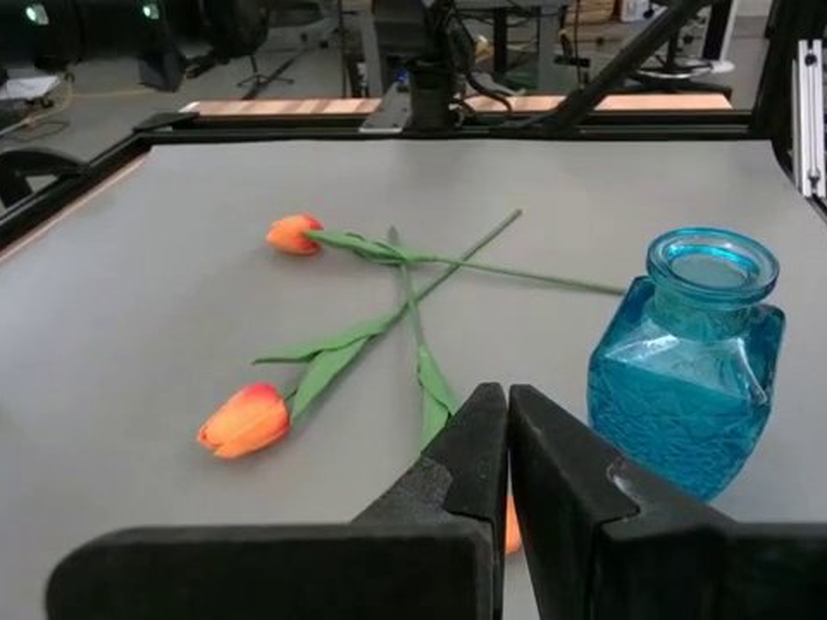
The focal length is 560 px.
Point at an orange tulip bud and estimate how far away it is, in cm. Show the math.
Position in the image: (247, 424)
Edges: (217, 455), (278, 394)
Size in pixels = sqrt((278 - 217)**2 + (455 - 394)**2) = 86 px
Physical size ~ 4.3 cm
Distance from the camera = focal length * physical size / size in pixels = 560 * 4.3 / 86 = 28.0 cm
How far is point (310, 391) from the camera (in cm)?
33.1
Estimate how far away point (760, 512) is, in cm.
26.3
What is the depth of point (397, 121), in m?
0.670
